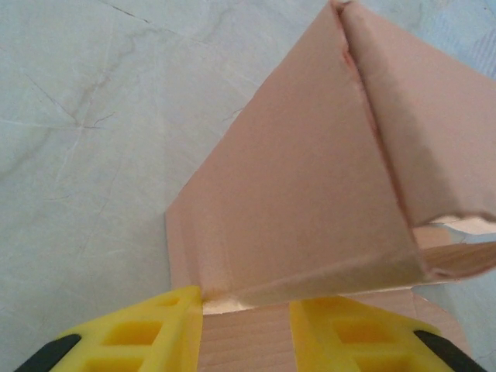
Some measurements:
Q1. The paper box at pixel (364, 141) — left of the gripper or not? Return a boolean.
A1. False

